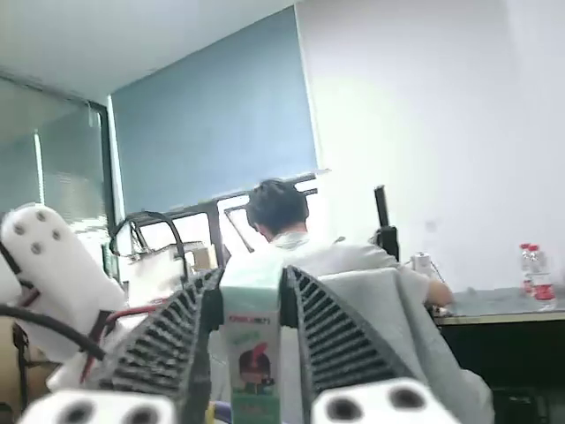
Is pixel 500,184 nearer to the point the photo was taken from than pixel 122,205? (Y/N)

Y

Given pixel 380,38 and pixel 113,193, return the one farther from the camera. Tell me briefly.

Comparing how far pixel 380,38 and pixel 113,193 are from the camera, the farther is pixel 113,193.

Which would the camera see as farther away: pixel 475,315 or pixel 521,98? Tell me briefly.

Of pixel 475,315 and pixel 521,98, the one with the larger depth is pixel 521,98.

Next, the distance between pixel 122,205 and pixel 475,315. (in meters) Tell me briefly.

A string stretched from pixel 122,205 to pixel 475,315 would measure 2.39 meters.

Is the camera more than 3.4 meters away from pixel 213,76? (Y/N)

N

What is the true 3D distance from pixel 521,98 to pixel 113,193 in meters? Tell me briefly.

The direct distance between pixel 521,98 and pixel 113,193 works out to 2.57 meters.

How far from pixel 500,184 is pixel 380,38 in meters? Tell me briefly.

The real-world distance between pixel 380,38 and pixel 500,184 is approximately 0.88 meters.

